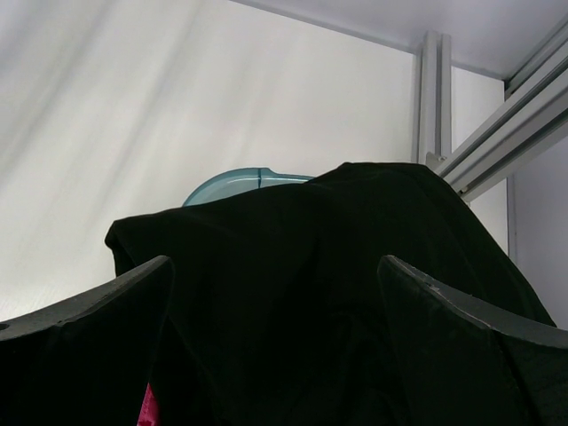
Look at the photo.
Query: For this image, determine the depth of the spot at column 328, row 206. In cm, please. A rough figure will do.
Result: 23 centimetres.
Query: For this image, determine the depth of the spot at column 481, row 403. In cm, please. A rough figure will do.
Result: 7 centimetres.
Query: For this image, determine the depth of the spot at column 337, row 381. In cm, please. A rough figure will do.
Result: 21 centimetres.
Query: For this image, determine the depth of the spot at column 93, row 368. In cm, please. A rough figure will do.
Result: 9 centimetres.
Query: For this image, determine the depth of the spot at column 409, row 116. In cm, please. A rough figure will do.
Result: 52 centimetres.
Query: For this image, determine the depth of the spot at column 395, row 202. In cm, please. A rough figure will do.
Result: 24 centimetres.
